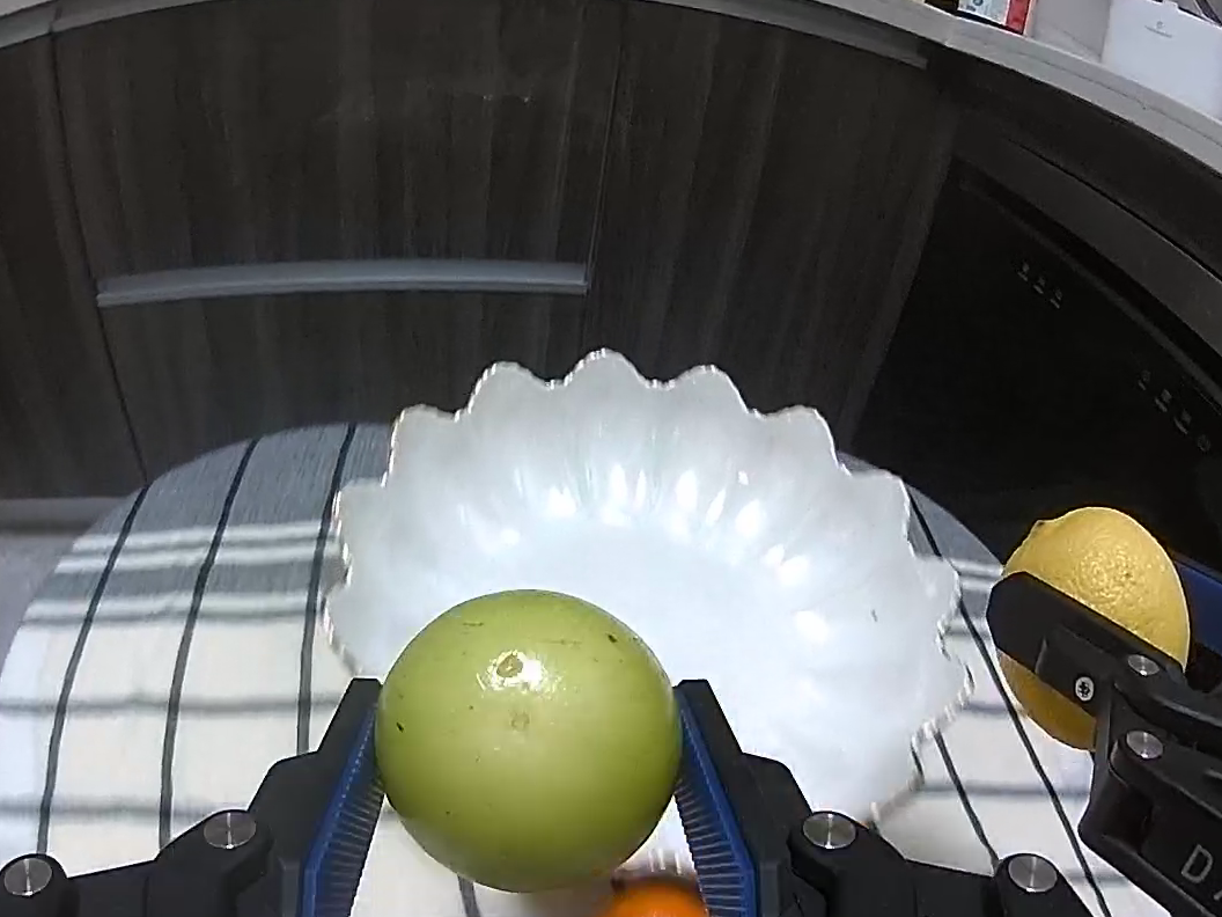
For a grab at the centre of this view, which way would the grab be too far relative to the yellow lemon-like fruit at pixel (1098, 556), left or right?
Left

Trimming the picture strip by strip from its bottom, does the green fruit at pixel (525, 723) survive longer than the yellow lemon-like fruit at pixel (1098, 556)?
No

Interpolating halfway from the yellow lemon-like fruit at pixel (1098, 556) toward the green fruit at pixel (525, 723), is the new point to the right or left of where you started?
Left

